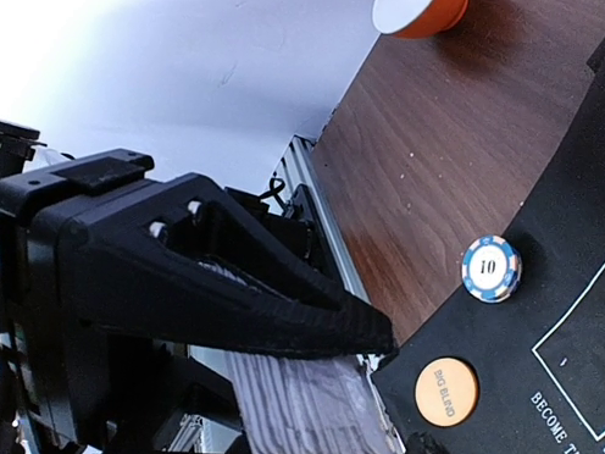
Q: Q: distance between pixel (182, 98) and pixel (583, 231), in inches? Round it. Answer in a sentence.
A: Pixel (182, 98) and pixel (583, 231) are 21 inches apart.
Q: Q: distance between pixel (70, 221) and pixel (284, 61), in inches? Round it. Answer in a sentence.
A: Pixel (70, 221) and pixel (284, 61) are 21 inches apart.
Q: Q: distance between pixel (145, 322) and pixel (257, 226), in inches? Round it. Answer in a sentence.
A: Pixel (145, 322) and pixel (257, 226) are 2 inches apart.
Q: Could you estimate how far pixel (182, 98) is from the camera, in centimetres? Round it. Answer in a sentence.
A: Measured from the camera, pixel (182, 98) is 58 centimetres away.
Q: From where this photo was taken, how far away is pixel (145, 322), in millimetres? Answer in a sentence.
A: From where the picture was taken, pixel (145, 322) is about 83 millimetres away.
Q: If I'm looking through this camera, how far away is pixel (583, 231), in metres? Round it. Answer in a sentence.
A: Along the camera's viewing axis, pixel (583, 231) is 0.20 metres out.
